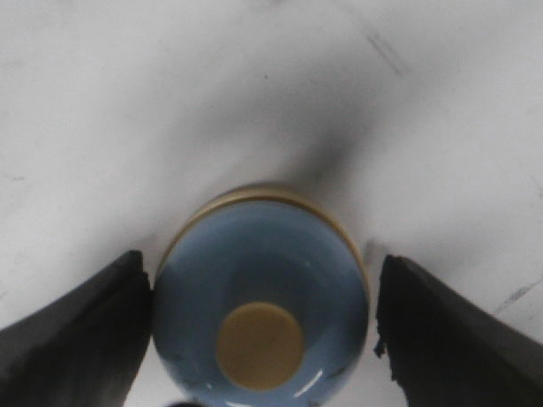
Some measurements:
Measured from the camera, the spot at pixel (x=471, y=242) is 0.140 metres away.
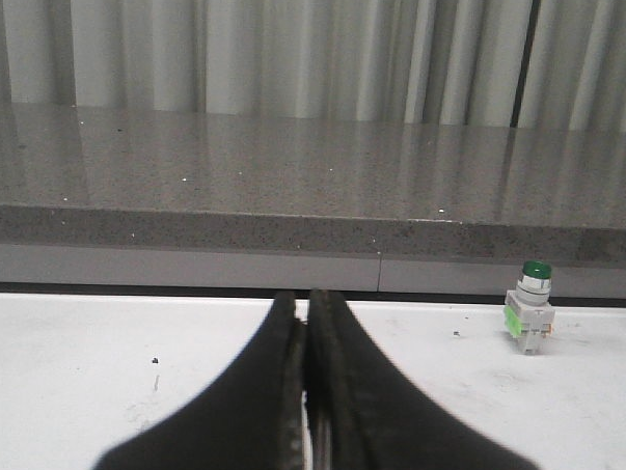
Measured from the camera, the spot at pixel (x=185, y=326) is 0.490 metres away.
